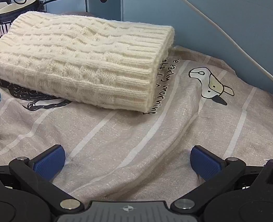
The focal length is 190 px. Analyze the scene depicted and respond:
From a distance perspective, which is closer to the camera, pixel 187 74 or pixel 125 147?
pixel 125 147

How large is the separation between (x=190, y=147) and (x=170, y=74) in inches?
3.79

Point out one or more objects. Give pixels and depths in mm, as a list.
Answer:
- little duck (210, 85): 203 mm
- sweater (81, 58): 174 mm

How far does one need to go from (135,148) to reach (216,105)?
0.10m

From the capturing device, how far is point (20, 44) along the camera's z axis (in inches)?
8.12

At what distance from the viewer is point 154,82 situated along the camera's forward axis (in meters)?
0.16

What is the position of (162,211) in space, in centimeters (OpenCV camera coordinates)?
(0.8, 3.2, 5.5)

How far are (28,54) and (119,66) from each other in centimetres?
11.3

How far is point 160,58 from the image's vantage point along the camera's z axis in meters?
0.17

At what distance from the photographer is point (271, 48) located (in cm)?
19.7

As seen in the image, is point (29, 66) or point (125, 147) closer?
point (125, 147)

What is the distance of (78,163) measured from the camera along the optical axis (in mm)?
137

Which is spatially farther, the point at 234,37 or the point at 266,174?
the point at 234,37

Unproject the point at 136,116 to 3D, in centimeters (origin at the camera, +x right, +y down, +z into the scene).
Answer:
(0.0, 0.5, 17.8)

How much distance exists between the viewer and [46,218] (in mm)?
47

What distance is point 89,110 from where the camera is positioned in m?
0.18

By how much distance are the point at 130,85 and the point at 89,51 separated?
5.9 cm

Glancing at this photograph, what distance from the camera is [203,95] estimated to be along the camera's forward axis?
193 millimetres
